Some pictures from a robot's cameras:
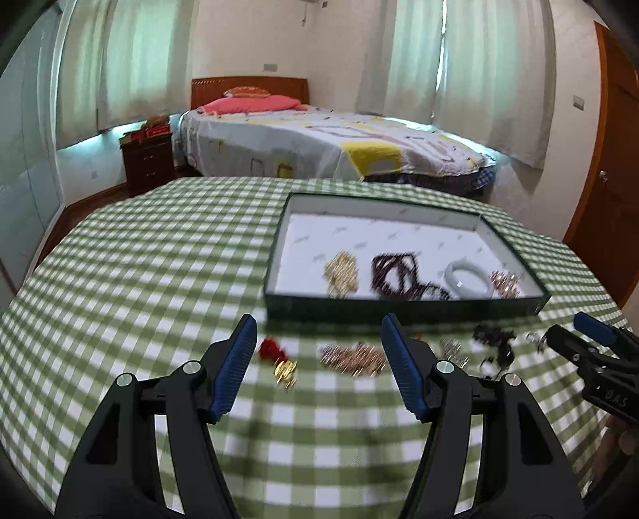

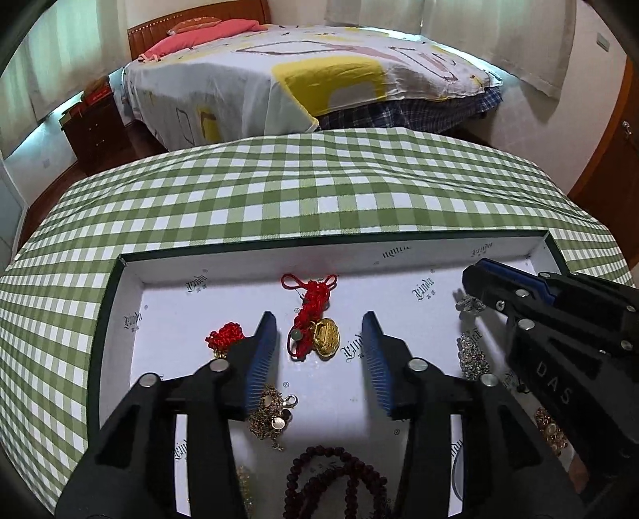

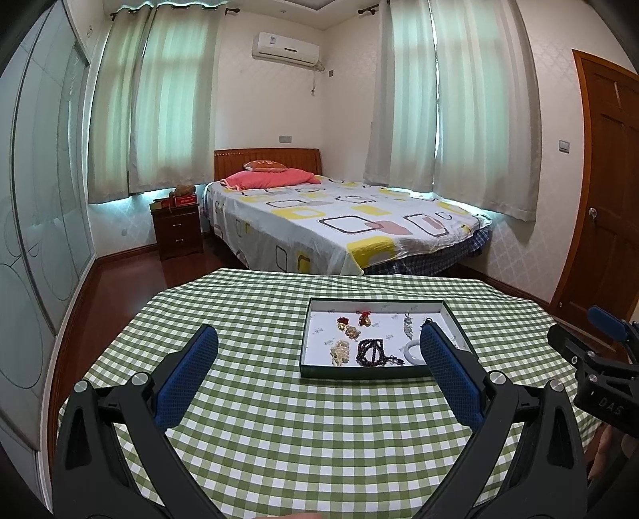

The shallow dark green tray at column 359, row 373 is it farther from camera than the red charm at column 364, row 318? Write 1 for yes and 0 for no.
0
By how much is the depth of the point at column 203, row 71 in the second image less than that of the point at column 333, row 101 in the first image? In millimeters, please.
1952 mm
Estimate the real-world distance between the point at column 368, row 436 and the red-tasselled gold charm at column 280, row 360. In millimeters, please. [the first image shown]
around 85 mm
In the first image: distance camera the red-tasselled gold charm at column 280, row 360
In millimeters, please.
around 170 mm
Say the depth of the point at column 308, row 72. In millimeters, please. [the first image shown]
around 2344 mm
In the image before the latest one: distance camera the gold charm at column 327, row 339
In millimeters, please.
around 125 mm
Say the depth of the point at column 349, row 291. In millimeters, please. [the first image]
around 239 mm
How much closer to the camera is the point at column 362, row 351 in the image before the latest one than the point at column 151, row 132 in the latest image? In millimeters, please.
1564 mm
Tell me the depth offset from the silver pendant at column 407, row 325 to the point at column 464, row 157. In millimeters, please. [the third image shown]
around 1024 mm
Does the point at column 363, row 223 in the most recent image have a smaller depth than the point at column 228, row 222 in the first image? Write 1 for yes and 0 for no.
0
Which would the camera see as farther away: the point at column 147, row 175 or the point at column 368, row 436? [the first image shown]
the point at column 147, row 175
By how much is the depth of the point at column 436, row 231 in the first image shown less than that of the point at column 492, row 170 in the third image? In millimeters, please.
1023 mm
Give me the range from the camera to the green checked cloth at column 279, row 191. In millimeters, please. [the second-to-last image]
around 193 mm
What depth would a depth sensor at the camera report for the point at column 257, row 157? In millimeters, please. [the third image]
around 2554 mm
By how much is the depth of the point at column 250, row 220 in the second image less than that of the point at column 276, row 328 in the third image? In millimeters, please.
329 mm
